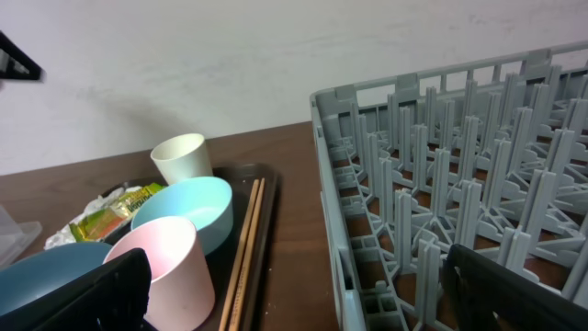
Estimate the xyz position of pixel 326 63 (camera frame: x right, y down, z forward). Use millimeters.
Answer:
(66, -187, 557)

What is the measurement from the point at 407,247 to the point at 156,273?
223 millimetres

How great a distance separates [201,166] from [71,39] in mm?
394

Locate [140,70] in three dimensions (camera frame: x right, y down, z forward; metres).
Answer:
(-0.291, -0.181, 0.571)

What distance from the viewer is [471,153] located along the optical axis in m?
0.33

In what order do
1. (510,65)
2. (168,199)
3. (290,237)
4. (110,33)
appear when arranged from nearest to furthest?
(290,237)
(168,199)
(510,65)
(110,33)

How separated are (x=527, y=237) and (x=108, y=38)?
66.5 cm

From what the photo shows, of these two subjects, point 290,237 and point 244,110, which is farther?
point 244,110

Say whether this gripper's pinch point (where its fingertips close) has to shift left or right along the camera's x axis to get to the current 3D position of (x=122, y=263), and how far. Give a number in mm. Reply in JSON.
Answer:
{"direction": "left", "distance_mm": 46}

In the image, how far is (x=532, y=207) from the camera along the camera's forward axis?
0.22 meters

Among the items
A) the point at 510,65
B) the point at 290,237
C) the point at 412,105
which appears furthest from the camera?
the point at 510,65

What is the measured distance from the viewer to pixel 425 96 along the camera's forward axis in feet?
1.39

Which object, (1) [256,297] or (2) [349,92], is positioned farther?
(2) [349,92]

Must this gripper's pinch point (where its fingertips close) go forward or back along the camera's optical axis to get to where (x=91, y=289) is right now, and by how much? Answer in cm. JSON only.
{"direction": "back", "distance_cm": 2.6}

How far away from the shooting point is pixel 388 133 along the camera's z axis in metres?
0.46

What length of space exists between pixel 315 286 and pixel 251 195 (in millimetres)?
172

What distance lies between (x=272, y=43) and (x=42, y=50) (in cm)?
43.4

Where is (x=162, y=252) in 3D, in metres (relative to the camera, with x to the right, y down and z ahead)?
(-0.117, 0.080, 0.270)

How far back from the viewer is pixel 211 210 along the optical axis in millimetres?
394

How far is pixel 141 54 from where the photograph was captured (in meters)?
0.56

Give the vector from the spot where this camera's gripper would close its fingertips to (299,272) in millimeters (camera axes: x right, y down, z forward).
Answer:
(9, 72, 199)

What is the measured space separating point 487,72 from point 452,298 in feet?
1.81

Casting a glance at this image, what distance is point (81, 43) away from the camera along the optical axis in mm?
549

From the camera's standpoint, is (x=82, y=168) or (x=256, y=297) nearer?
(x=256, y=297)

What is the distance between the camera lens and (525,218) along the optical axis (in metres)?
0.23

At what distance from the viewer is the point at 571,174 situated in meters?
0.32

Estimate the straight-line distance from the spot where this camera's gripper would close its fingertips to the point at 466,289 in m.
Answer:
0.05
